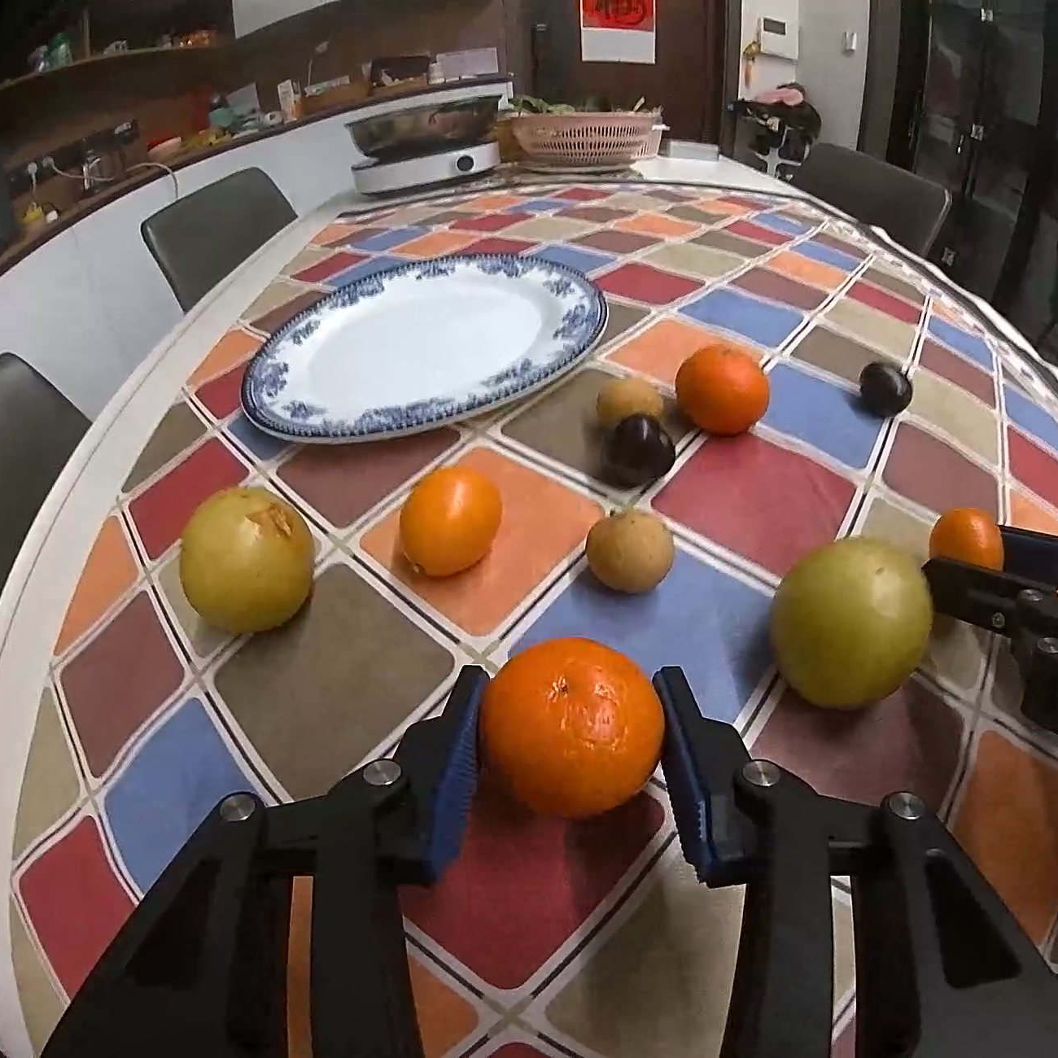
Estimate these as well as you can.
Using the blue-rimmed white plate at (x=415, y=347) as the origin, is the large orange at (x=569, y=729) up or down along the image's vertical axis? Down
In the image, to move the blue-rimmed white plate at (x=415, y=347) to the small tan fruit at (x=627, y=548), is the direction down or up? Down
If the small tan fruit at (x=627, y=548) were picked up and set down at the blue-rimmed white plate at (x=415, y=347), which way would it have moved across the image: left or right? Left
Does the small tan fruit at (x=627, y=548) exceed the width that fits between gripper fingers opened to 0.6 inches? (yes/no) Yes
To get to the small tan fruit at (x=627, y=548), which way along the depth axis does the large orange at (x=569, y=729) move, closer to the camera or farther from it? Farther
